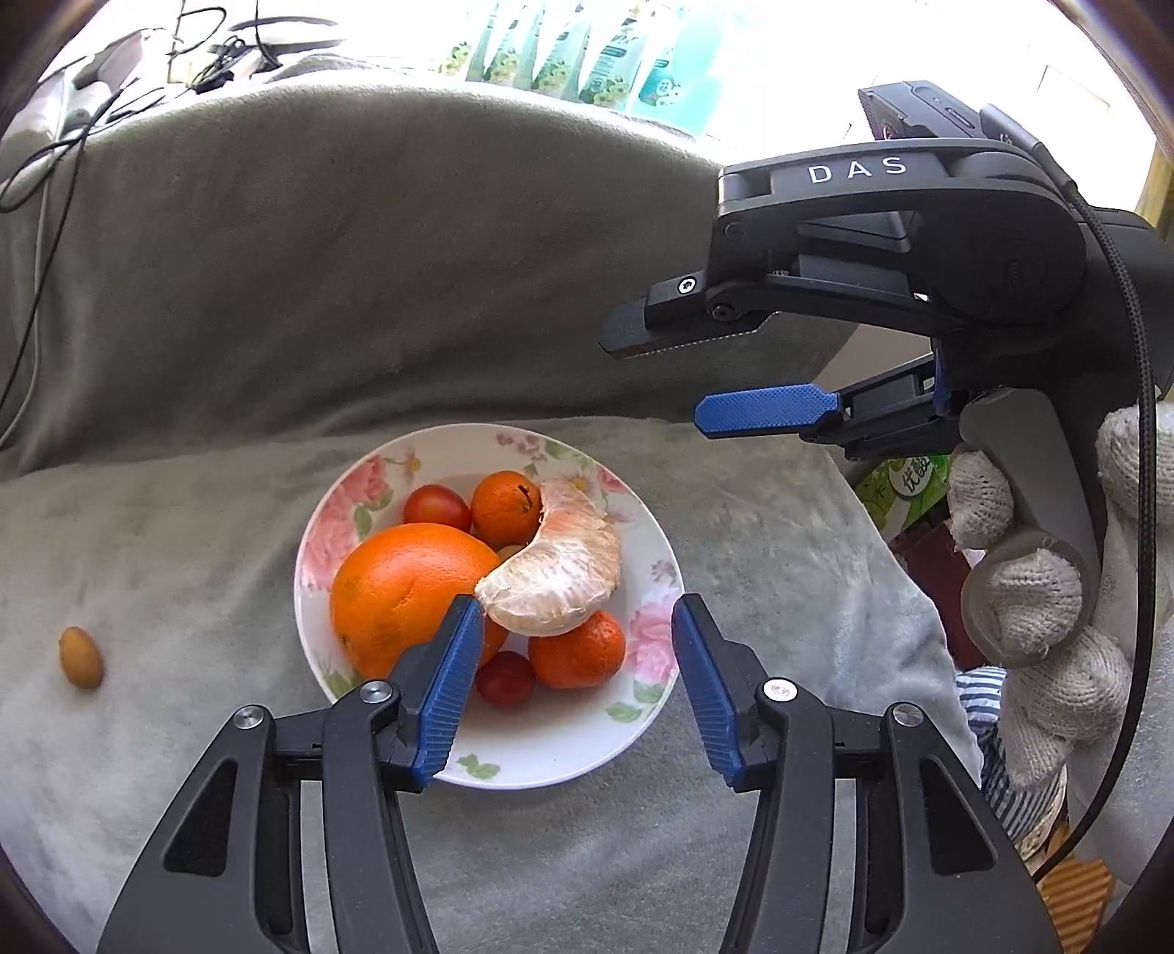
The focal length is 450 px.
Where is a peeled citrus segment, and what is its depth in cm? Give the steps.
Pixel: (552, 584)
Edges: (525, 547), (607, 599)
Size in pixels = √((607 - 525)² + (599 - 547)²) = 97 px
Actual size ≈ 3.6 cm
Depth = focal length · actual size / size in pixels = 450 · 3.6 / 97 = 16.7 cm
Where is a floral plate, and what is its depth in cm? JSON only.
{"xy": [560, 737], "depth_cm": 16.5}
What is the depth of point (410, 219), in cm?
18.3
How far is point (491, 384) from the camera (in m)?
0.29
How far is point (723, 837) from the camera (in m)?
0.16
